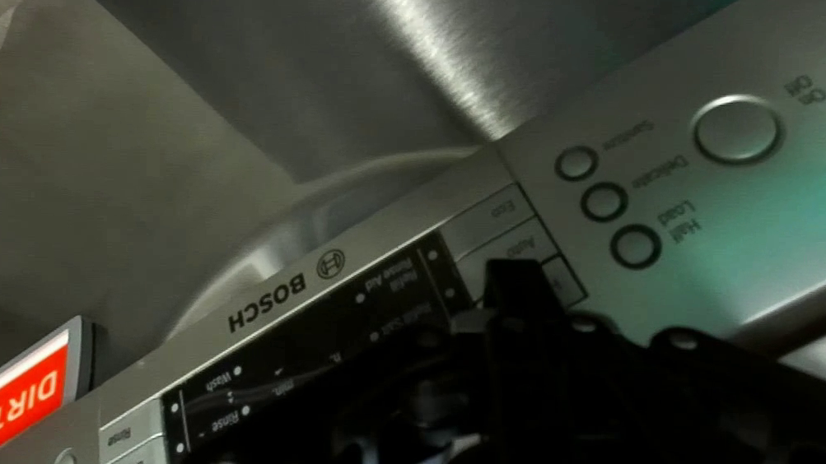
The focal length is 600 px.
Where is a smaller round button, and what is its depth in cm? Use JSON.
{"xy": [604, 203], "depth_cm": 17.8}
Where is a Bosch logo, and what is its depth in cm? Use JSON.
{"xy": [333, 261], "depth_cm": 21.1}
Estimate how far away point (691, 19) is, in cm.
21.6
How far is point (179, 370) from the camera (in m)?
0.222
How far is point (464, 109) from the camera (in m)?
0.246
